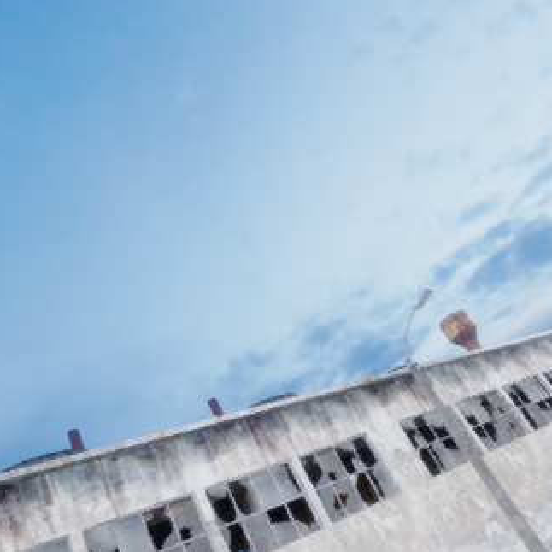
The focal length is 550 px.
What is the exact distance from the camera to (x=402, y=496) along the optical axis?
840 inches

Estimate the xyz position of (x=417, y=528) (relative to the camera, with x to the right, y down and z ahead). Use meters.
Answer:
(5.20, 9.55, 20.64)

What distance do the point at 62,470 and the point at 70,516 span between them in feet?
4.59

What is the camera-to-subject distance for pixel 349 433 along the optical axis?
875 inches

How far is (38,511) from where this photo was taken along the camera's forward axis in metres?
15.0

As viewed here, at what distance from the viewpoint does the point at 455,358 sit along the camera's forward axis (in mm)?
28165

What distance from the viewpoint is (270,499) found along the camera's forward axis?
121 ft

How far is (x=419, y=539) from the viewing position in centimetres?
2037

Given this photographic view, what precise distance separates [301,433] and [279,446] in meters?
1.27

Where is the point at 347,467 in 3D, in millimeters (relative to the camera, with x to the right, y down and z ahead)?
(5184, 14498, 40997)

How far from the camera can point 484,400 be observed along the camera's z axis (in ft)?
106

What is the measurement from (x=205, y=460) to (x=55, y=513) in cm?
515

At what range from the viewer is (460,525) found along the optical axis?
21.7 meters

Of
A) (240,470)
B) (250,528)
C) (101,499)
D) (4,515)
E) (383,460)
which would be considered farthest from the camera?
(250,528)

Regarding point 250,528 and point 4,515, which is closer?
point 4,515

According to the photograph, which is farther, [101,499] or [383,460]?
[383,460]

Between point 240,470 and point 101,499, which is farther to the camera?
point 240,470

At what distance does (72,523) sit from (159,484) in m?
2.92

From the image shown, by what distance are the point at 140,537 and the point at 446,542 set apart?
1633 centimetres

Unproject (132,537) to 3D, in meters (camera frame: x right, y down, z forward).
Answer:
(-7.62, 13.86, 27.90)

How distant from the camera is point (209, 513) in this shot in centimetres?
1726

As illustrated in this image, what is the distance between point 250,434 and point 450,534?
8.65 m

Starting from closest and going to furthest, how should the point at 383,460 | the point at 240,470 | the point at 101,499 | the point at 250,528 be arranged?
the point at 101,499
the point at 240,470
the point at 383,460
the point at 250,528
